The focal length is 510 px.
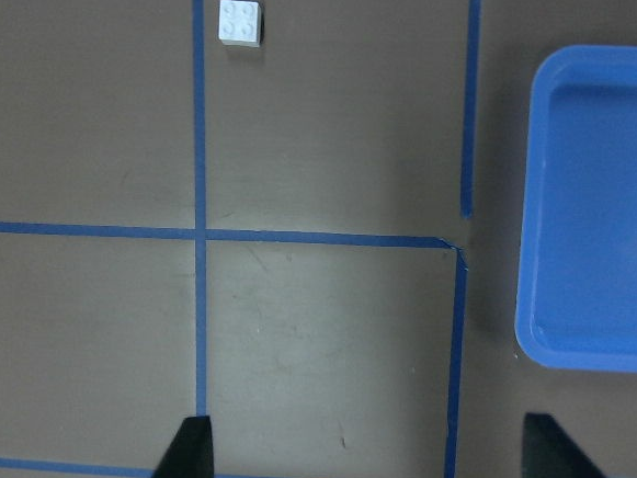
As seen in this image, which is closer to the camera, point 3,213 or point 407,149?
point 407,149

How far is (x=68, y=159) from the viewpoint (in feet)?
1.580

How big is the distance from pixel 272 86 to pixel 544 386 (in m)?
0.374

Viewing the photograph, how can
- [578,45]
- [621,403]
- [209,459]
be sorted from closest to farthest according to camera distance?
[209,459]
[578,45]
[621,403]

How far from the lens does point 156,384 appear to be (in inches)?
19.82

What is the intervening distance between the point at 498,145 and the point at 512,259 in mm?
104

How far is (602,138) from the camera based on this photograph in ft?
1.424

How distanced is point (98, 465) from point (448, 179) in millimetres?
447

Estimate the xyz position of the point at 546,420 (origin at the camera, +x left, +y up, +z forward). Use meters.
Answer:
(-0.062, -0.050, 0.137)

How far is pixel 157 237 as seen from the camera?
48.4 cm

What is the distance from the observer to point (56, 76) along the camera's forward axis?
0.472m

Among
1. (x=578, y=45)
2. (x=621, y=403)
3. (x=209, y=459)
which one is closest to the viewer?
(x=209, y=459)

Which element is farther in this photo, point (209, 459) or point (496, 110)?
point (496, 110)

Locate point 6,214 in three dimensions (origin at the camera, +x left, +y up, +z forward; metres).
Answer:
(0.300, 0.024, 0.494)

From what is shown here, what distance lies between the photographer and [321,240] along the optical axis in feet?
1.544

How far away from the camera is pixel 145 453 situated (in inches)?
20.23

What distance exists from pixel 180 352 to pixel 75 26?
0.317 m

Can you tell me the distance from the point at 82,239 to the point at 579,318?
0.470 meters

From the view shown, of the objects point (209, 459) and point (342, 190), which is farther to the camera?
point (342, 190)

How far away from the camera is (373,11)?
0.441 m

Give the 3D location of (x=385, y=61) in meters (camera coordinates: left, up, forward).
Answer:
(-0.059, 0.157, 0.446)

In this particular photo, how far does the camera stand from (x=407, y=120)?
450 mm

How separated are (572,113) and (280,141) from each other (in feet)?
0.847
